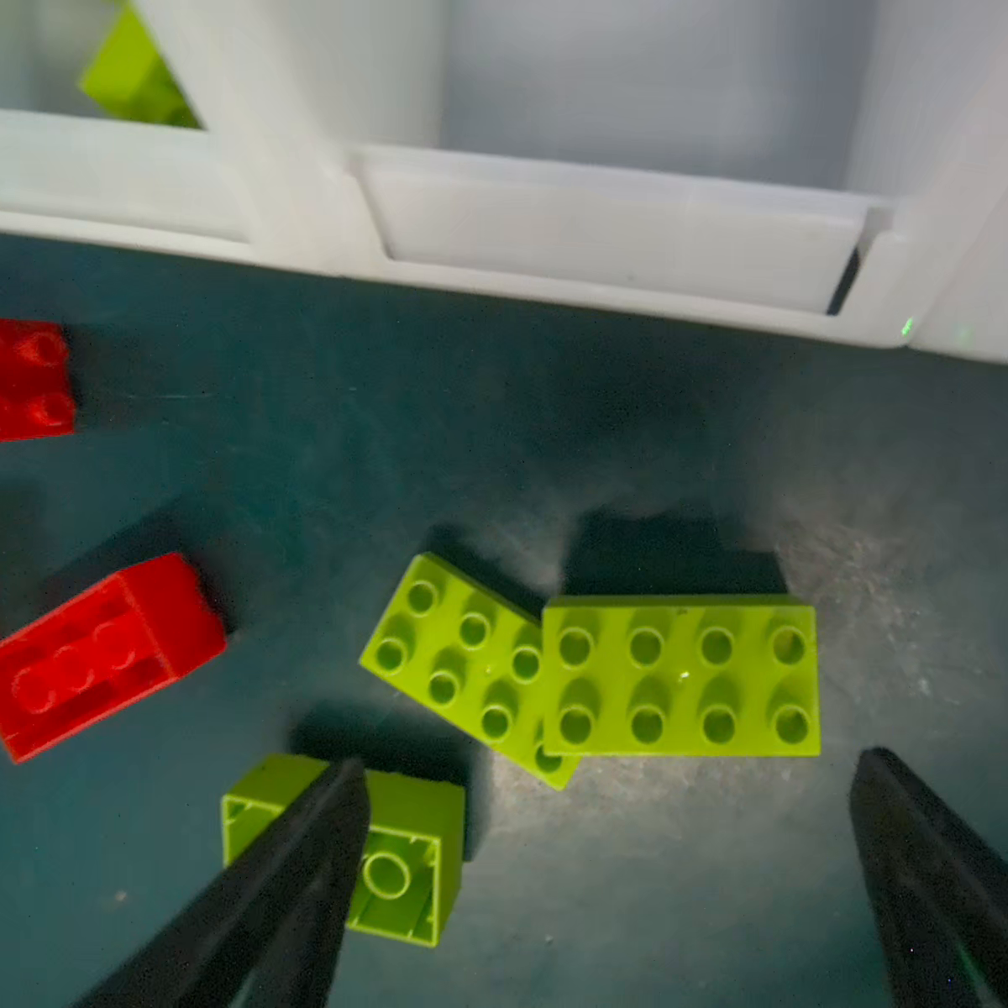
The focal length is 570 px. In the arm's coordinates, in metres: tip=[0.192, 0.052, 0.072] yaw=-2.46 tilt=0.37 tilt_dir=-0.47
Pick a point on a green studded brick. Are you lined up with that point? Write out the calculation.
Green studded brick: at (682, 677)
Going straight down, the gripper lands at: (605, 681)
Offset right in the picture ≈ 0.017 m
Offset up in the picture ≈ 0.000 m
Picture right, in the arm's axes = (cos(yaw), sin(yaw)) = (cos(-2.46), sin(-2.46)) = (-0.777, -0.630)
Picture up, in the arm's axes = (-sin(yaw), cos(yaw)) = (0.630, -0.777)
Move = offset right × picture right + offset up × picture up = 0.017 × (-0.777, -0.630) + 0.000 × (0.630, -0.777) = (-0.013, -0.011) m
Goal = tip + move = (0.192, 0.052) + (-0.013, -0.011) = (0.179, 0.041) m
Length of the move = √((-0.013)² + (-0.011)²) = 0.017 m
Lined up (within 0.02 m)? 0.017 < 0.02, so yes
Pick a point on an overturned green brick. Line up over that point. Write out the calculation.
Overturned green brick: at (406, 855)
Going straight down, the gripper lands at: (605, 681)
Offset right in the picture ≈ -0.055 m
Offset up in the picture ≈ -0.057 m
Picture right, in the arm's axes = (cos(yaw), sin(yaw)) = (cos(-2.46), sin(-2.46)) = (-0.777, -0.630)
Picture up, in the arm's axes = (-sin(yaw), cos(yaw)) = (0.630, -0.777)
Move = offset right × picture right + offset up × picture up = -0.055 × (-0.777, -0.630) + (-0.057) × (0.630, -0.777) = (0.007, 0.079) m
Goal = tip + move = (0.192, 0.052) + (0.007, 0.079) = (0.199, 0.131) m
Length of the move = √(0.007² + 0.079²) = 0.079 m
Lined up before the move (within 0.02 m)? 0.079 ≥ 0.02, so no
